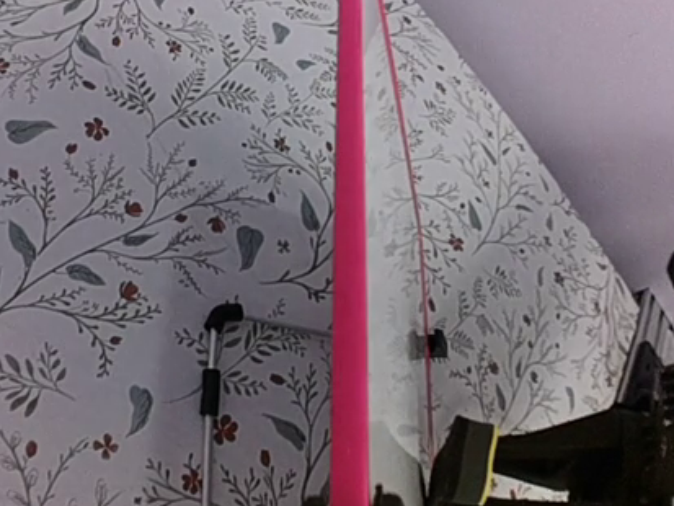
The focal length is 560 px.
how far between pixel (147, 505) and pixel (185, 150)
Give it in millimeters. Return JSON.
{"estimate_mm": 224}
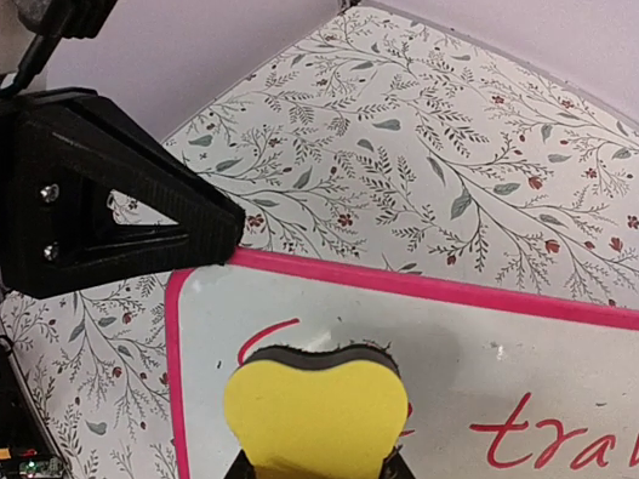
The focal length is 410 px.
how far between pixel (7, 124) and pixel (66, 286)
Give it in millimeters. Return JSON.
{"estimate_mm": 58}
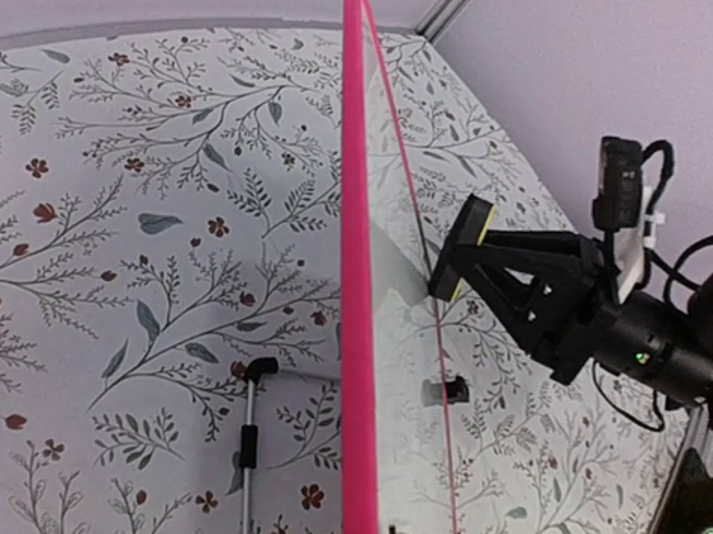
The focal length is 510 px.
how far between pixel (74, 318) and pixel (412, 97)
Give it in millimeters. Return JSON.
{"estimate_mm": 481}
